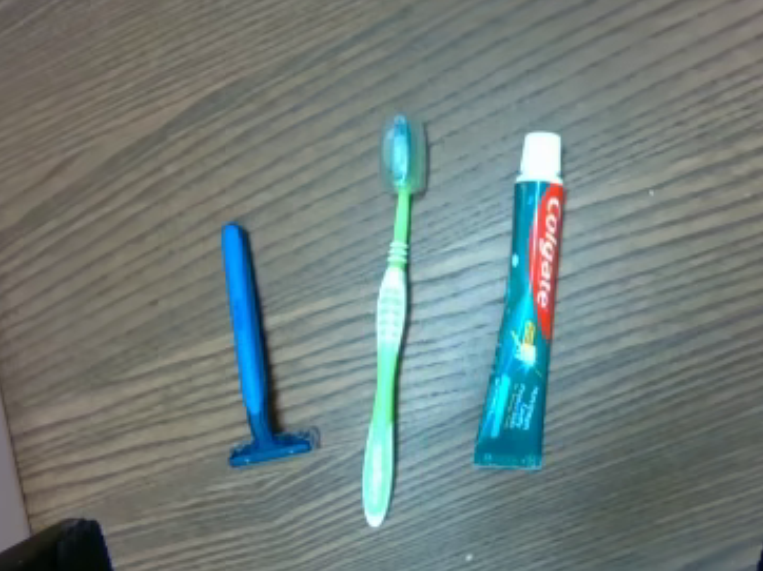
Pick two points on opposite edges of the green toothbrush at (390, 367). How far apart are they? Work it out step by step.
Real size ≈ 18.5 cm
Edges: (382, 522), (405, 116)
Size in pixels = √((405 − 382)² + (522 − 116)²) = 407 px
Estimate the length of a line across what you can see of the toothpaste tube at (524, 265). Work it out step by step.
Real size ≈ 14.5 cm
Edges: (507, 466), (536, 134)
Size in pixels = √((536 − 507)² + (466 − 134)²) = 333 px
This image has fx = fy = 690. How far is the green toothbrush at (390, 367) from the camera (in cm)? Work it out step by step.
Depth = focal length × real size ÷ size in pixels = 690 × 18.5 ÷ 407 = 31.4 cm
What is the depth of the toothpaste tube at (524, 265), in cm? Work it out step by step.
Depth = focal length × real size ÷ size in pixels = 690 × 14.5 ÷ 333 = 30.0 cm
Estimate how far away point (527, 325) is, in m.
0.29
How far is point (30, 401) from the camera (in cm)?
35.4
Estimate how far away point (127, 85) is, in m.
0.36
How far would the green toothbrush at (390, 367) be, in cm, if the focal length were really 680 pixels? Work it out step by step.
Depth = focal length × real size ÷ size in pixels = 680 × 18.5 ÷ 407 = 30.9 cm
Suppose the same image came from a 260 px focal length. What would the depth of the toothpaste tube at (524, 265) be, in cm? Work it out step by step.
Depth = focal length × real size ÷ size in pixels = 260 × 14.5 ÷ 333 = 11.3 cm
